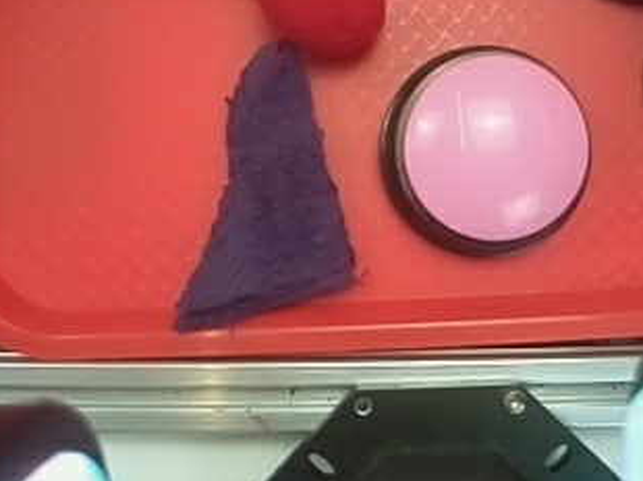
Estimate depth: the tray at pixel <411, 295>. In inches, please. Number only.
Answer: 11.5
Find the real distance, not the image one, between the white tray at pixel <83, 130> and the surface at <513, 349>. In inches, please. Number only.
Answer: Not found.
